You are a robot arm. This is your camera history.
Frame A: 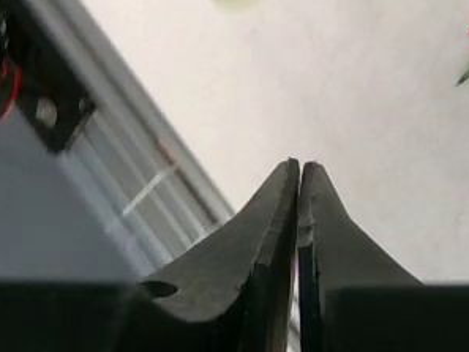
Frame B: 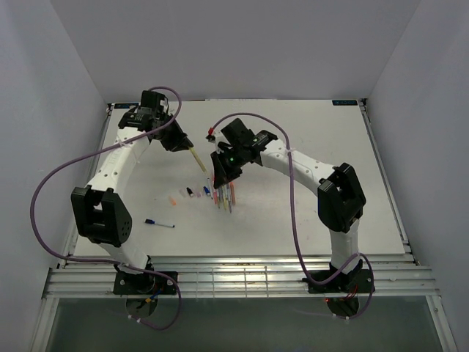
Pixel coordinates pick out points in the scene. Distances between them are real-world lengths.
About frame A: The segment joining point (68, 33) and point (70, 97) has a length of 4 centimeters.
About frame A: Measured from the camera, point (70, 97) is 42 centimeters away.
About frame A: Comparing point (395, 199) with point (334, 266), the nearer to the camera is point (334, 266).
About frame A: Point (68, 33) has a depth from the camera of 40 centimeters.
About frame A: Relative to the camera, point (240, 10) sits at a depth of 30 centimeters.
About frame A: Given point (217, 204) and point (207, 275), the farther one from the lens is point (217, 204).
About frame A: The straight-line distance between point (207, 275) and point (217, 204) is 29 centimeters.
